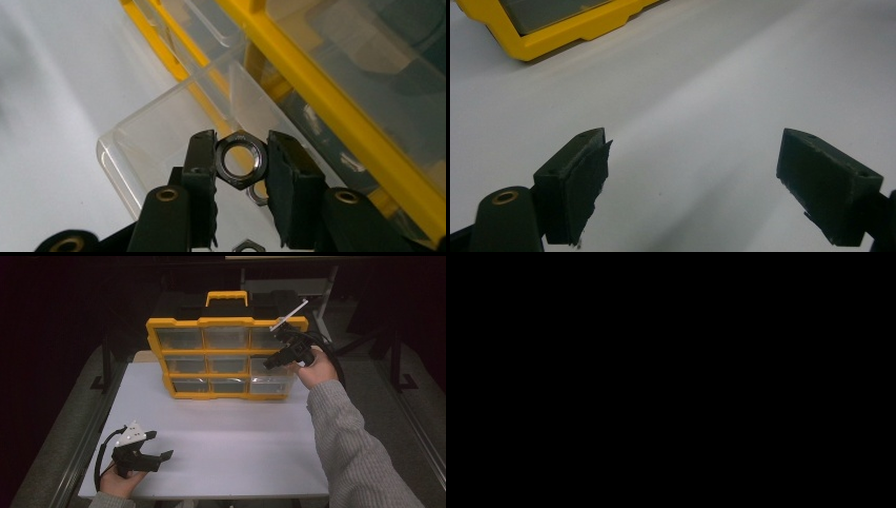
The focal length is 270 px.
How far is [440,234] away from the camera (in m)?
0.093

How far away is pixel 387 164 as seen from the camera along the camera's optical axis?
98mm

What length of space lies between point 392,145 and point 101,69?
349 mm

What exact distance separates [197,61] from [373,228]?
192mm

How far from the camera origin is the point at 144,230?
5.6 cm

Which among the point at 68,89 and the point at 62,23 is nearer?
the point at 68,89

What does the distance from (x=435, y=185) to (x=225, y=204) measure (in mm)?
224

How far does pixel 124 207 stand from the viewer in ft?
0.962

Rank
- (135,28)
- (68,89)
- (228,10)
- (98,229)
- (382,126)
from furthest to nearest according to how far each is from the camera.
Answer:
(135,28), (68,89), (98,229), (228,10), (382,126)

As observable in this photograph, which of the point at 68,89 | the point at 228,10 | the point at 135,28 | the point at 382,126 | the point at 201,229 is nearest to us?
the point at 201,229

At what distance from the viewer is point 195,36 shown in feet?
0.699

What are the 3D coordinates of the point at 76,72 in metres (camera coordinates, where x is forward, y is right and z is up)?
(0.354, -0.197, 0.072)

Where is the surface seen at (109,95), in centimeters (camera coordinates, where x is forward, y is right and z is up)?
(34.1, -14.6, 3.9)

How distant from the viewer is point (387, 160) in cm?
9.8

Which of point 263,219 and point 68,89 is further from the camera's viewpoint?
point 68,89

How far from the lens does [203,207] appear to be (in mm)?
76

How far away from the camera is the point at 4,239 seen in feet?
0.933

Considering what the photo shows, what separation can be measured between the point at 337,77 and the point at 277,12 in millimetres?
35

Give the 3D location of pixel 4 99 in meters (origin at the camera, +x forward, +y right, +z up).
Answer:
(0.343, -0.289, 0.035)

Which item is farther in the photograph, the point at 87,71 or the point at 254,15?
the point at 87,71

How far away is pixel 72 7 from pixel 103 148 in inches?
14.70

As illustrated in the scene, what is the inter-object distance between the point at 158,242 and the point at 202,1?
0.428ft

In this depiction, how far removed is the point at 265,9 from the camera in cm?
11.6
